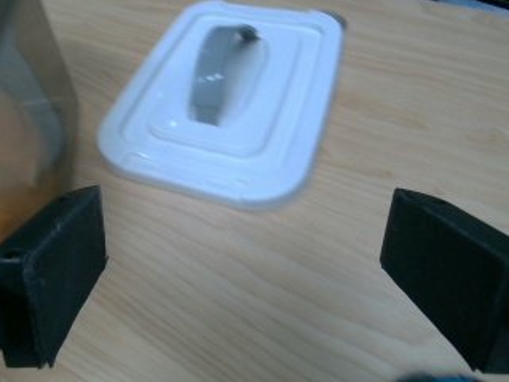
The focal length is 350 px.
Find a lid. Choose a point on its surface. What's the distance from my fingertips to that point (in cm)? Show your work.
Where the fingertips would meet: pixel (235, 210), depth ~ 11.2 cm
Lid: pixel (213, 127), depth ~ 27.3 cm
Ahead = object depth - fingertip depth = 27.3 - 11.2 = 16.1 cm
Right of the fingertips ~ -0.5 cm
Down from the fingertips ~ -5.6 cm
Straight-line distance = sqrt(ahead**2 + right**2 + down**2) = sqrt(16.1**2 + (-0.5)**2 + (-5.6)**2) = 17.1 cm
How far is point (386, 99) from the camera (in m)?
0.291
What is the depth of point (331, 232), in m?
0.226
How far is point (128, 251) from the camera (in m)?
0.229
